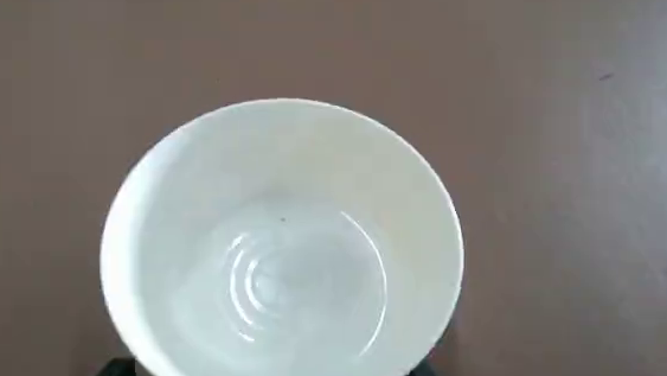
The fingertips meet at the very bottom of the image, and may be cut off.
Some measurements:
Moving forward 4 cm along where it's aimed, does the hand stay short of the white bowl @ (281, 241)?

no

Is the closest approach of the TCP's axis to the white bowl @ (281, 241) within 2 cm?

no

